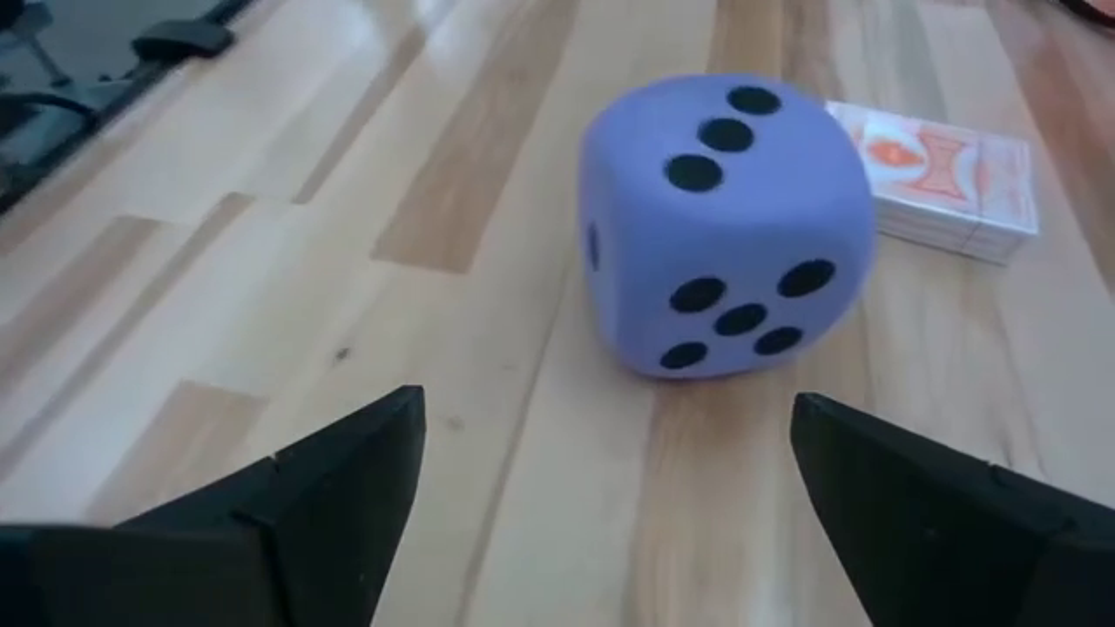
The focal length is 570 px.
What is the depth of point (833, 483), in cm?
9.3
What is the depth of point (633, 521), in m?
0.181
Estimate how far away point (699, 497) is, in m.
0.185
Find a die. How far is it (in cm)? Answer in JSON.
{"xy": [725, 223], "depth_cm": 15.2}
